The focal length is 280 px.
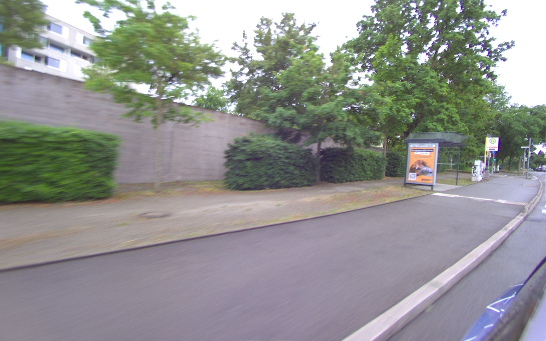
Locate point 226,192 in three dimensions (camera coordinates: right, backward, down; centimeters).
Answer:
(-150, -993, 85)

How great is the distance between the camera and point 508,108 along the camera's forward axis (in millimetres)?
59637

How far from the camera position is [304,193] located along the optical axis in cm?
1043

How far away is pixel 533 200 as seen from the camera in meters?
11.1

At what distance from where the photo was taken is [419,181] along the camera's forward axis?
46.7ft

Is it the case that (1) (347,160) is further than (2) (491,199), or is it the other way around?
(1) (347,160)

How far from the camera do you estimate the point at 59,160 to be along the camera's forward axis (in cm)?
684

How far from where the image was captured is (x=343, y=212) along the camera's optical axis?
24.9 ft

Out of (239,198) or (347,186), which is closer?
(239,198)

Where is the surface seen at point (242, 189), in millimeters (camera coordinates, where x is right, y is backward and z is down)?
(-1007, -10806, 821)

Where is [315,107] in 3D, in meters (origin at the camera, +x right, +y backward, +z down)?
(1.83, -11.26, -2.29)

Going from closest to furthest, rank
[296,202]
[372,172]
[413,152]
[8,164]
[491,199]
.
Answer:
[8,164] → [296,202] → [491,199] → [413,152] → [372,172]

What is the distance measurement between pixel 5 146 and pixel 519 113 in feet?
225

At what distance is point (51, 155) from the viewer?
22.0 feet

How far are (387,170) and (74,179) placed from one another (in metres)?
18.6

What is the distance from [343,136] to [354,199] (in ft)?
11.2

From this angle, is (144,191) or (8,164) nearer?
(8,164)

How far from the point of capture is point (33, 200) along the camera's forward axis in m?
6.78

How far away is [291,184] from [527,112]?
61427 mm

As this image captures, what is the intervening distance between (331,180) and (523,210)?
750 cm

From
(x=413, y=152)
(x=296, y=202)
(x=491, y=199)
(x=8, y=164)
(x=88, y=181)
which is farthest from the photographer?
(x=413, y=152)

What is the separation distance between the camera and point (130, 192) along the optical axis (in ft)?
29.1

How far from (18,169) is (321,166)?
10678mm
